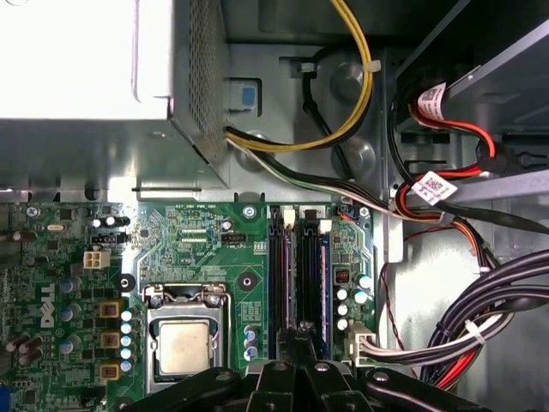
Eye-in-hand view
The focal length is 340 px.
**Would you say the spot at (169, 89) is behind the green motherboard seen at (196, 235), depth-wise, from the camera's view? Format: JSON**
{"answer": false}

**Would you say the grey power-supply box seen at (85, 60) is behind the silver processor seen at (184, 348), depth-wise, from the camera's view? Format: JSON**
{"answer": false}

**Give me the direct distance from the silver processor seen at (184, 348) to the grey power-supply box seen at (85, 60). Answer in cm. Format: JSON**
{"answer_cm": 17.5}

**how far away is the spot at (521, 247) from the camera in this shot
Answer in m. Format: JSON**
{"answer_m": 0.174}

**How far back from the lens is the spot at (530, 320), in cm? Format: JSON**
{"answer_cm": 24.1}

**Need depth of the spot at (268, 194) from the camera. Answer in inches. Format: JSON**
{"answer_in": 8.8}

